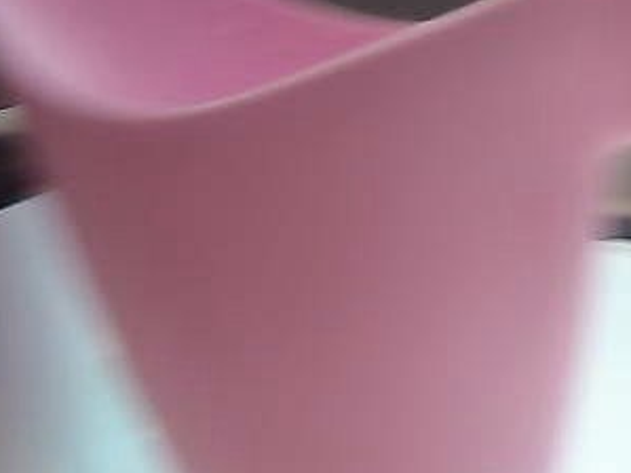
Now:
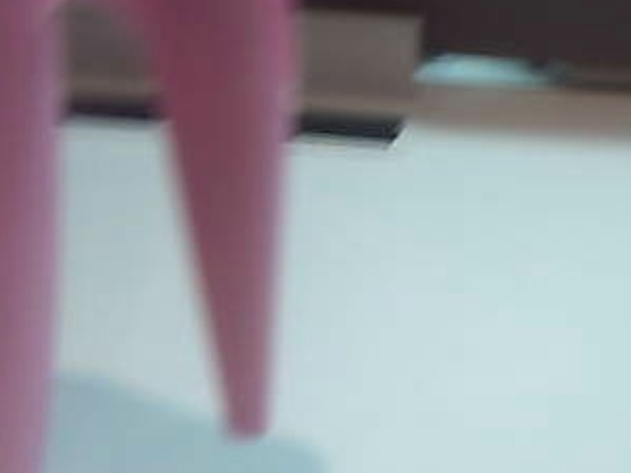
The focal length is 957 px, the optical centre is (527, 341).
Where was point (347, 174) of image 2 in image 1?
out of view
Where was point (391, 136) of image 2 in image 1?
out of view
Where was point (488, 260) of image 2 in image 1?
out of view
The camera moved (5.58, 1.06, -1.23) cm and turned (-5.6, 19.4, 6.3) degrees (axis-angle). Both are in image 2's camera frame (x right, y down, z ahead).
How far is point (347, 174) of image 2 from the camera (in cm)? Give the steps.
Match in image 1: out of view, so can't triangulate
Depth by eye ≈ 58.4 cm
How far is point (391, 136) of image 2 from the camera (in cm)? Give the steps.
Match in image 1: out of view, so can't triangulate
Depth by eye ≈ 63.7 cm
